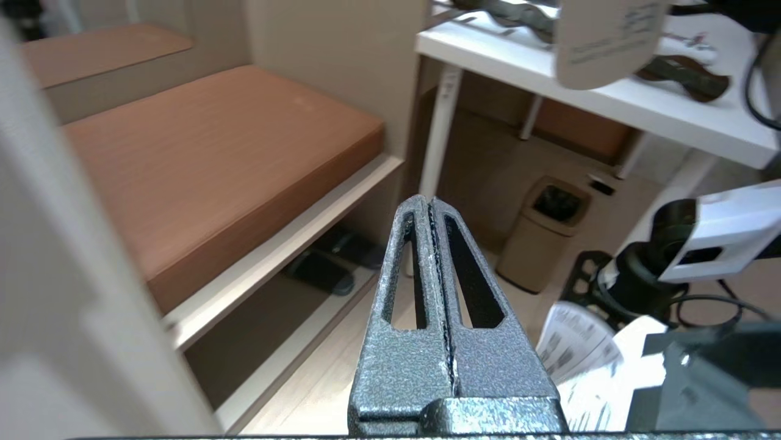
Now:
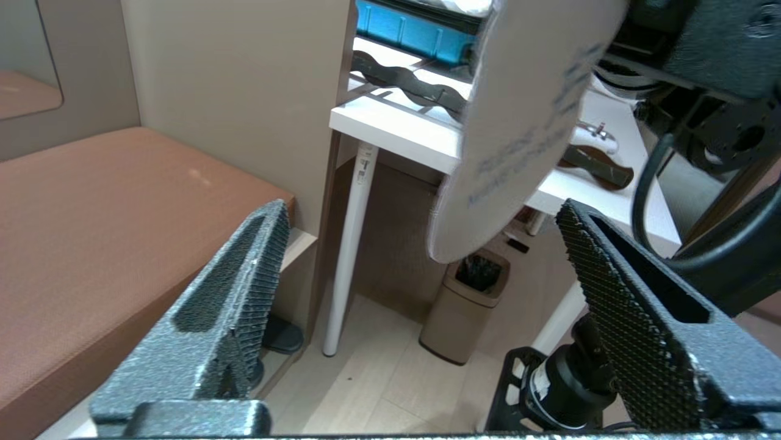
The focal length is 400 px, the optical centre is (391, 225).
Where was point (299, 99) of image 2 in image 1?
[389, 27]
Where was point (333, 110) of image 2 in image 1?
[419, 34]
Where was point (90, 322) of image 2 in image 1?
[231, 208]
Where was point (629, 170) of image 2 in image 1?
[726, 78]
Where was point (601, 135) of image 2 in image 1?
[698, 46]
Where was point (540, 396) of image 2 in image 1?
[608, 285]
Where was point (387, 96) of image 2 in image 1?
[470, 22]
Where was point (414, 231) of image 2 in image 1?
[493, 171]
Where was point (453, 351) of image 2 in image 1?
[529, 280]
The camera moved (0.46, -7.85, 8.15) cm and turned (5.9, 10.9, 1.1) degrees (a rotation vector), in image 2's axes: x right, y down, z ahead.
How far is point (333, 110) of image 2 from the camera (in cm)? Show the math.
Match in image 1: (419, 34)
Lens distortion: small
Corrected for the turn = (419, 34) rotated by (-5.9, -10.9, -1.1) degrees = (340, 82)
Parallax in y = 82 - 110 = -28 px
Pixels from centre = 82 - 225 = -143 px
Depth = (focal length * move down - pixels from centre * move ahead) / parallax = (400 * (-7.85) - (-143) * 8.15) / (-28) = (-3140 - (-1165.45)) / (-28) = -1974.55 / (-28) = 70.5 cm
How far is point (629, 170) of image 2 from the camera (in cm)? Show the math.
Match in image 1: (726, 78)
Lens distortion: small
Corrected for the turn = (726, 78) rotated by (-5.9, -10.9, -1.1) degrees = (604, 133)
Parallax in y = 133 - 170 = -37 px
Pixels from centre = 133 - 225 = -92 px
Depth = (focal length * move down - pixels from centre * move ahead) / parallax = (400 * (-7.85) - (-92) * 8.15) / (-37) = (-3140 - (-749.8)) / (-37) = -2390.2 / (-37) = 64.6 cm
